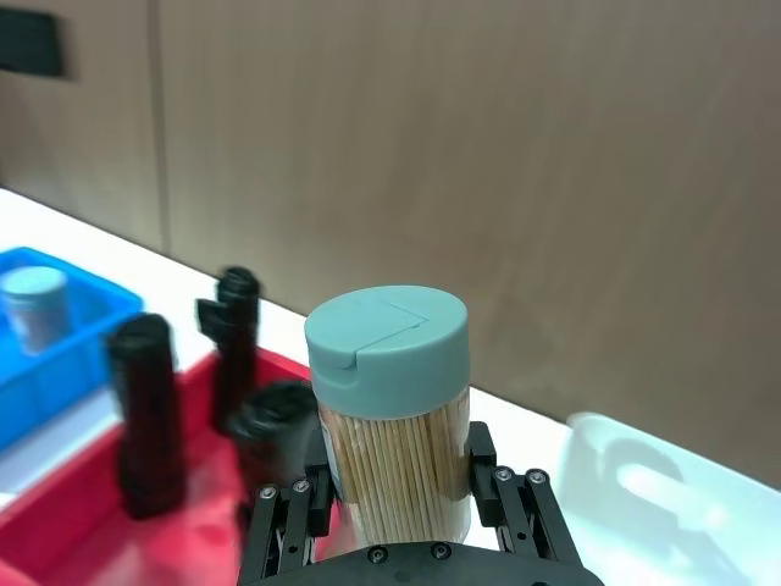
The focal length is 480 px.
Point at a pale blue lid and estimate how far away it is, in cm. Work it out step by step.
Location: (388, 347)
Opposite edges: (310, 356), (467, 348)
Span in the image = sqrt((467 - 310)^2 + (356 - 348)^2) = 157 px
True span ≈ 4.0 cm
Distance = focal length * true span / span in the image = 480 * 4.0 / 157 = 12.2 cm
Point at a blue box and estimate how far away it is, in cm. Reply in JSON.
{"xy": [44, 383], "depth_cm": 39.9}
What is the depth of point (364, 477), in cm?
12.8
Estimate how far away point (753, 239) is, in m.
0.40
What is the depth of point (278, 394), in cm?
28.2
